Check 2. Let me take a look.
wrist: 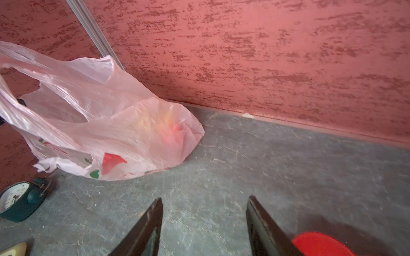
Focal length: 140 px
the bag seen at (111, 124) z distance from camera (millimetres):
224
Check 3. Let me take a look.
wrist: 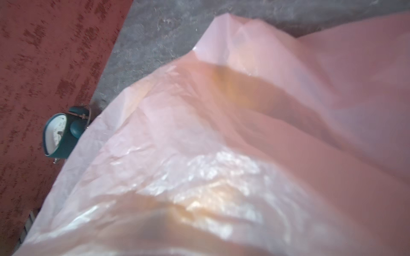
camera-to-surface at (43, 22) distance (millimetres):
293
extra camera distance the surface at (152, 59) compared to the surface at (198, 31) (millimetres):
38
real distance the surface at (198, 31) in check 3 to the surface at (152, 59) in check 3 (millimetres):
101
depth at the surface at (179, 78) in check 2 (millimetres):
521
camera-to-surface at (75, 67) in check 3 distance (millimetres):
356
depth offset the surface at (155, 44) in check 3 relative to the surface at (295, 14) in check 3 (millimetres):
108
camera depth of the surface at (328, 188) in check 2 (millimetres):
288
